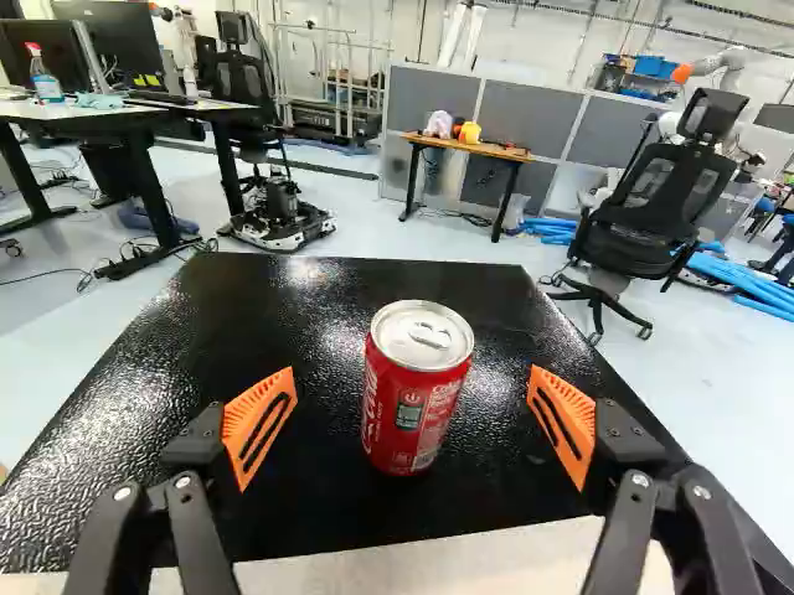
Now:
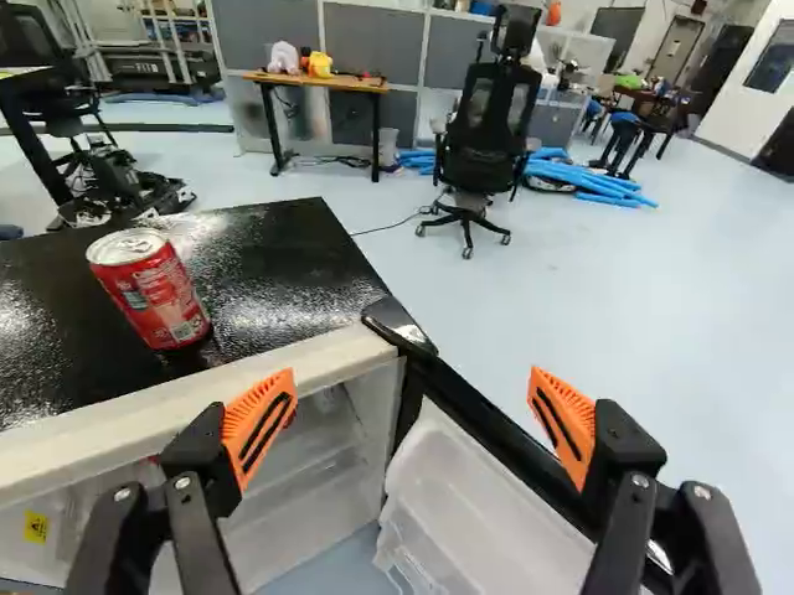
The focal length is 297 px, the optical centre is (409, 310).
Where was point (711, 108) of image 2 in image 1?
out of view
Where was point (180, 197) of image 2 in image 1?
[323, 227]
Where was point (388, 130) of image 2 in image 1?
[520, 196]
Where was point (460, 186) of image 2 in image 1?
[599, 264]
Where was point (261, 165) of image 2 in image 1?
[392, 210]
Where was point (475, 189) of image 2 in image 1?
[617, 270]
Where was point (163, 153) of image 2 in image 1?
[317, 188]
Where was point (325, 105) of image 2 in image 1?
[463, 167]
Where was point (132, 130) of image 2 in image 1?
[298, 167]
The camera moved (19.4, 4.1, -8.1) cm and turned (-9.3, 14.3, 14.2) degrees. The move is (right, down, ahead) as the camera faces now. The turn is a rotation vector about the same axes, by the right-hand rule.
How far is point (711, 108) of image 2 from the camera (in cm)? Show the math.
In image 1: out of view, so can't triangulate
Estimated depth ≈ 493.8 cm
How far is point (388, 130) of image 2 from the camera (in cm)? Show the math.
In image 1: (520, 196)
Lens distortion: small
With the camera's turn undone = (520, 196) rotated by (9.3, -14.3, -14.2) degrees = (410, 128)
Shift in x = 410 - 388 = 22 px
Pixels from centre = 410 - 409 = 1 px
Depth = (focal length · move right - pixels from centre · move ahead) / shift = (297 · 19.4 - 1 · (-8.1)) / 22 = (5761.8 - (-8.1)) / 22 = 5769.9 / 22 = 262.3 cm
